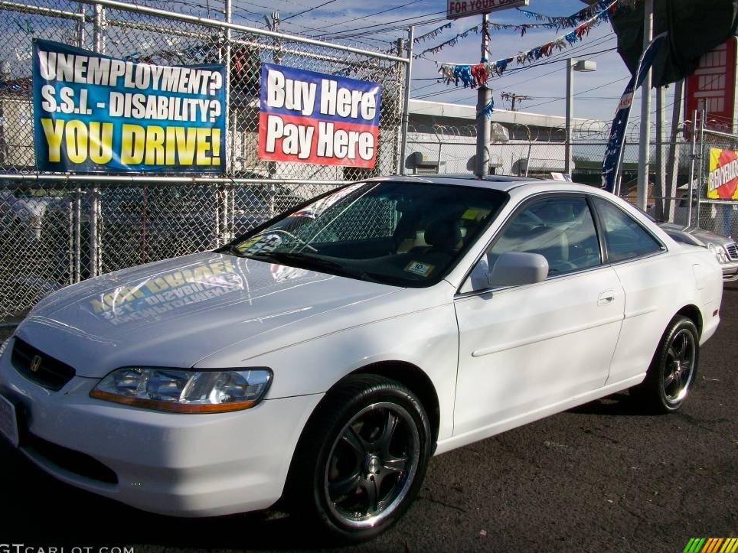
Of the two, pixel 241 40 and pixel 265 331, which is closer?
pixel 265 331

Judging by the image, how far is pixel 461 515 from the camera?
3.53 m

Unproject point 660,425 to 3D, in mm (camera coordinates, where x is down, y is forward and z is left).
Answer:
(990, 4925, -1932)

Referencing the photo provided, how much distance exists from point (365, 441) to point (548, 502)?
3.68 feet

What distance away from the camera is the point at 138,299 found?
347 cm

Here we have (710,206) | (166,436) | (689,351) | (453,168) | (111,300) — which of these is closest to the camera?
(166,436)

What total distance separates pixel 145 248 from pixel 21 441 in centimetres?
342

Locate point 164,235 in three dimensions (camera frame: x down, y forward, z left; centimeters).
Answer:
(-35, 641, 176)

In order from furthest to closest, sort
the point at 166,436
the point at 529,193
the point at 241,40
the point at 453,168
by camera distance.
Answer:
the point at 453,168 → the point at 241,40 → the point at 529,193 → the point at 166,436

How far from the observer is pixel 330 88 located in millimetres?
6962

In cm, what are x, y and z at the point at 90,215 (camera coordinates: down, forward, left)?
(-48, 580, 217)

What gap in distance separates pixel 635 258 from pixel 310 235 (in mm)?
2053

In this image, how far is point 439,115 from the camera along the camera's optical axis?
79.3 feet

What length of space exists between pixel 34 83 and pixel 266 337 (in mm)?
3352

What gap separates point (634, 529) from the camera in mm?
3476

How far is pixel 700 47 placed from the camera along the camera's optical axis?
1607 centimetres

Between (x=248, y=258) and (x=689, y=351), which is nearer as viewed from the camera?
(x=248, y=258)

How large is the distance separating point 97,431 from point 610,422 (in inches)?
134

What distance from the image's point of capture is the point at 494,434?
383 cm

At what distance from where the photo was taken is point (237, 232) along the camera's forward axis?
22.6 feet

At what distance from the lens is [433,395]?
344 cm

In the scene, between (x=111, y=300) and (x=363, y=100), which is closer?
(x=111, y=300)

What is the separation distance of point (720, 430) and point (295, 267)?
305 centimetres
